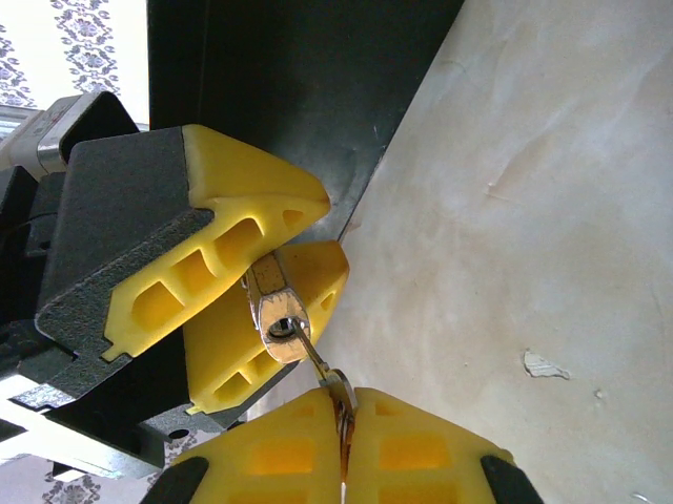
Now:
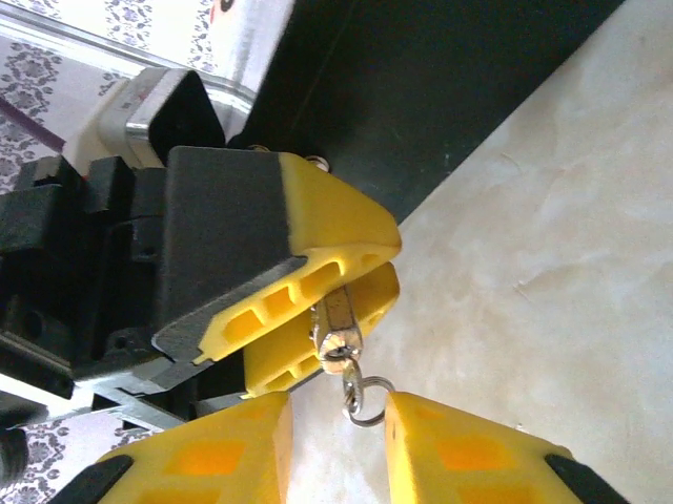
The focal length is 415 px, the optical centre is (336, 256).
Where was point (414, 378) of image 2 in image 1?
[408, 344]
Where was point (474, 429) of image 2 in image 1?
on the gripper
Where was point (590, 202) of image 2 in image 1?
[541, 57]
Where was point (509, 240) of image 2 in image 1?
[469, 146]
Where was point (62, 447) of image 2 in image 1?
out of view
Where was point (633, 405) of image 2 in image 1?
[654, 266]
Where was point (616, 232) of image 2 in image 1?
[579, 73]
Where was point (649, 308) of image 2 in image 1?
[640, 138]
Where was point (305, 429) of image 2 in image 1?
hidden
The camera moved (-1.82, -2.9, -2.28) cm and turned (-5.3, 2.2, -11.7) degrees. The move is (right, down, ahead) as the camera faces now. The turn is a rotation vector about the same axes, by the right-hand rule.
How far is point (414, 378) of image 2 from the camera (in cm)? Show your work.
In image 1: (408, 344)
Lens distortion: small
With the camera's turn undone = (408, 344) rotated by (5.3, -2.2, 11.7) degrees = (376, 315)
Shift in y = 315 − 378 = -63 px
Pixels from centre = 315 − 256 = 59 px
Depth = (focal length × move down − pixels from centre × move ahead) / shift = (415 × (-2.9) − 59 × (-2.28)) / (-63) = (-1203.5 − (-134.52)) / (-63) = -1068.98 / (-63) = 17.0 cm
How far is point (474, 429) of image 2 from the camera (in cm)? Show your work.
In image 1: it moves with the camera, so can't triangulate
Estimated depth ≈ 7.2 cm
